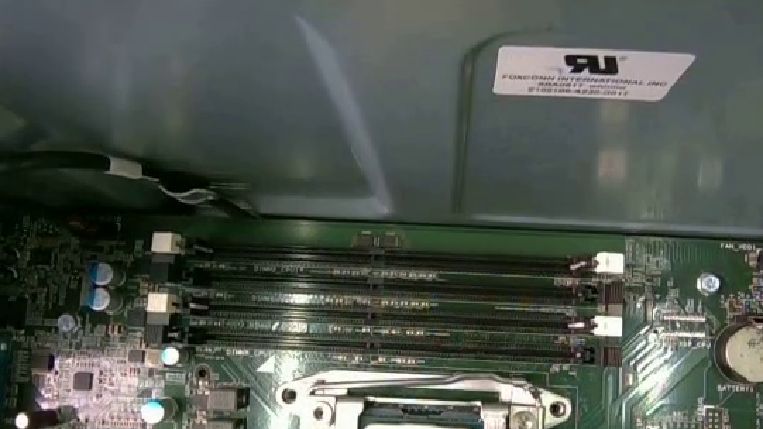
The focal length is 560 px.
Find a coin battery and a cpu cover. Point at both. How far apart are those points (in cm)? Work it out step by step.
Coin battery: at (749, 353), depth ≈ 19.0 cm
Cpu cover: at (415, 411), depth ≈ 19.3 cm
Difference in the image plane ≈ 11.6 cm
Depth difference = 19.3 - 19.0 = 0.3 cm
Total distance = √(difference in the image plane² + depth difference²) = √(11.6² + 0.3²) = 11.6 cm
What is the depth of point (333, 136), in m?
0.129
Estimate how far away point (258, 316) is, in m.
0.197
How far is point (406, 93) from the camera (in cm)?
10.2
